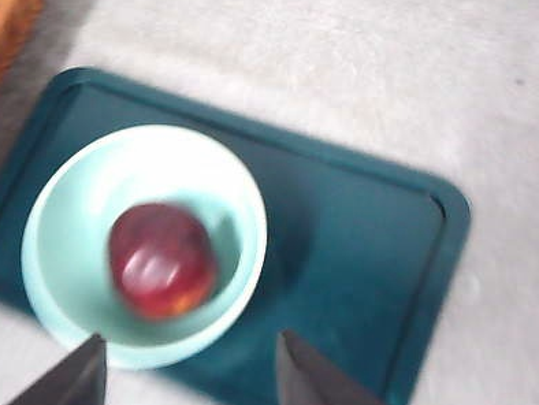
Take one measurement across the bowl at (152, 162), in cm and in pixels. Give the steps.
Real size ≈ 12.2 cm
Edges: (37, 199), (254, 290)
Size in the image = √((254 − 37)² + (290 − 199)²) = 235 px
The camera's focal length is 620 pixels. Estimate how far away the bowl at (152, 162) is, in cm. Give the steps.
Depth = focal length × real size / size in the image = 620 × 12.2 / 235 = 32.2 cm
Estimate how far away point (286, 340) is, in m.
0.115
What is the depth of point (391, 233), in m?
0.336
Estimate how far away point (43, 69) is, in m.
0.415
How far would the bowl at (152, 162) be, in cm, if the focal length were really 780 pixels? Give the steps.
Depth = focal length × real size / size in the image = 780 × 12.2 / 235 = 40.5 cm
